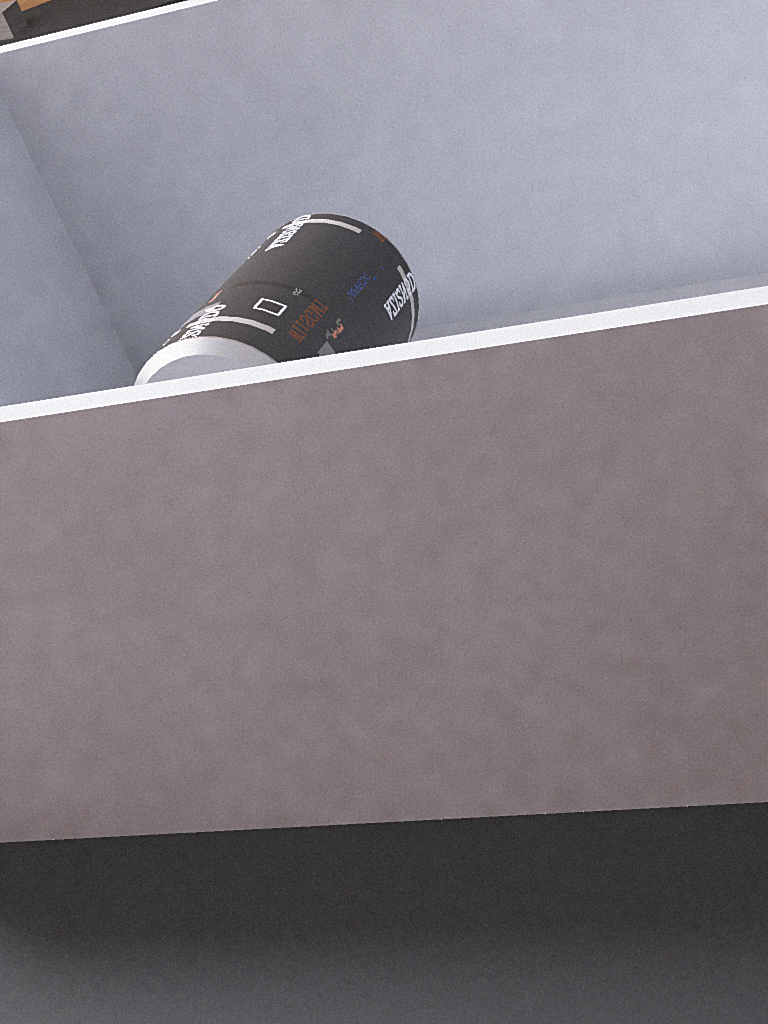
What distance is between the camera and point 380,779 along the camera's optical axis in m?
0.559

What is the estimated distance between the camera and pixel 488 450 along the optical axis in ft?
1.530

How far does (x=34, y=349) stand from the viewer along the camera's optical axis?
0.778 m

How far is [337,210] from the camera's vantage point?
776 millimetres

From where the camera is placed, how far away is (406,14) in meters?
0.711

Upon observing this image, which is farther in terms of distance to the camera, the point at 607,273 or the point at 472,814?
the point at 607,273

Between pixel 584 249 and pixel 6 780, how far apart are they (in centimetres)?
33.3

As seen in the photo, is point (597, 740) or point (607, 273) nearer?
point (597, 740)

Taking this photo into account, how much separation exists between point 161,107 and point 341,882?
36.2cm

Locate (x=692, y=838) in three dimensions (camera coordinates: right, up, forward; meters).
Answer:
(0.091, -0.096, 0.526)

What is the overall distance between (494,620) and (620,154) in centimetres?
29.2

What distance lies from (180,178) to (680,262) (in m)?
0.219

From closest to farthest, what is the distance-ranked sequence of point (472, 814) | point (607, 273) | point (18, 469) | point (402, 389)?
point (402, 389) → point (18, 469) → point (472, 814) → point (607, 273)

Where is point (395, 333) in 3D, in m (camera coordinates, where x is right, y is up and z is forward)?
(0.004, 0.064, 0.640)

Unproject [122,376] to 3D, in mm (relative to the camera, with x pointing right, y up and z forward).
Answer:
(-123, 64, 847)

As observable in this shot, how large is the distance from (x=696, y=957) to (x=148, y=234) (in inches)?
17.41

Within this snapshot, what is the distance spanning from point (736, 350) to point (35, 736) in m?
0.274

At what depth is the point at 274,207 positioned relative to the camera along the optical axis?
78.2cm

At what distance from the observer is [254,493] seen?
0.494 metres

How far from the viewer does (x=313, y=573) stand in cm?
50.9

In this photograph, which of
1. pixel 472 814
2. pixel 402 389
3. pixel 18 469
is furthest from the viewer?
pixel 472 814

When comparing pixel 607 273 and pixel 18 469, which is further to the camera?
pixel 607 273

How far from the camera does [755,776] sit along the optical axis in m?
0.522
